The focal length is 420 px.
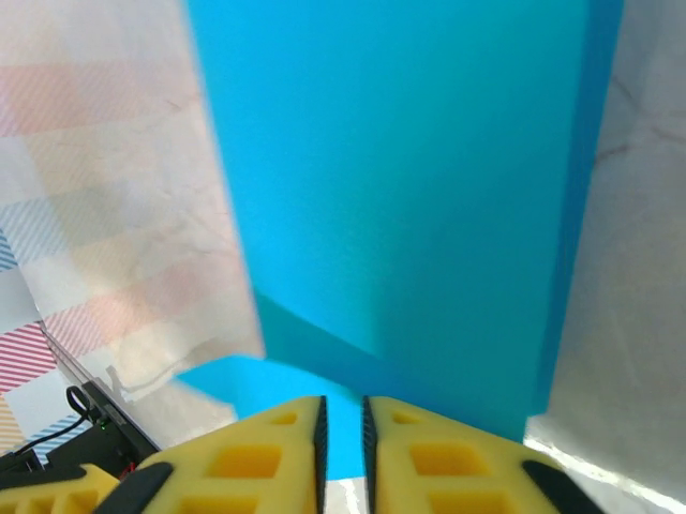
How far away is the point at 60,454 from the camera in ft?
1.288

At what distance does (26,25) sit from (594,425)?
289 mm

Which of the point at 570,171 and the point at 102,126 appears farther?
the point at 102,126

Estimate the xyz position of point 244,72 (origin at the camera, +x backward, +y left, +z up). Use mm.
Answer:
(-113, 25, 50)

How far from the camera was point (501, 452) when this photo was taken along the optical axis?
2.55 inches

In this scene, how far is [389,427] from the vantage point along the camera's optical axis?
7.3 cm

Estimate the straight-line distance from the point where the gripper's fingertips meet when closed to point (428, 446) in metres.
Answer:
0.027

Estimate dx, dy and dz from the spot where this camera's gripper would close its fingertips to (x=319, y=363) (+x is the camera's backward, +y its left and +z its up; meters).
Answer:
(-0.045, 0.007, 0.001)

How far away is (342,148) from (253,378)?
116mm

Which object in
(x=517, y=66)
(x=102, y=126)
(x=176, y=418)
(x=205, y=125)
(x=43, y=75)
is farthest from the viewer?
(x=176, y=418)

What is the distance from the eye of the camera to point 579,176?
6.7 cm

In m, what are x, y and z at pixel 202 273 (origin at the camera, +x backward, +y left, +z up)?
(-0.177, 0.057, -0.006)

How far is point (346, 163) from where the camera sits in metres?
0.099

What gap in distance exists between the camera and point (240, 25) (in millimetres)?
107

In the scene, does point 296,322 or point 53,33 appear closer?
point 296,322

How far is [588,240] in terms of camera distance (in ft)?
0.231

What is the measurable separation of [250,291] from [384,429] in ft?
0.303

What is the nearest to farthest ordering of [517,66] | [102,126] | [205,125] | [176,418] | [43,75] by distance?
[517,66] → [205,125] → [102,126] → [43,75] → [176,418]

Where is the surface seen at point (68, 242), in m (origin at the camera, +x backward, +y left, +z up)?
(-0.321, 0.208, 0.012)

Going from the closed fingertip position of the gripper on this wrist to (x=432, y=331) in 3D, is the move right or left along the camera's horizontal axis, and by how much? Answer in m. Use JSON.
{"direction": "right", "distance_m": 0.021}

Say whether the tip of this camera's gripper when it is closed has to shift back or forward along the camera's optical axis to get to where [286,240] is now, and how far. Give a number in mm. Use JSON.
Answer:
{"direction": "forward", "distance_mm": 34}

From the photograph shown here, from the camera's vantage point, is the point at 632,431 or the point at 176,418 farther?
the point at 176,418

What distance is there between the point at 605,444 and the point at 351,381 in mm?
68

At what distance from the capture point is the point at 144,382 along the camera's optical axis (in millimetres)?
314

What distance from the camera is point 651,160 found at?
6.1cm

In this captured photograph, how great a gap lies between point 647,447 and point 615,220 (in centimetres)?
4.3

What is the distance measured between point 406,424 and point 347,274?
4.6 centimetres
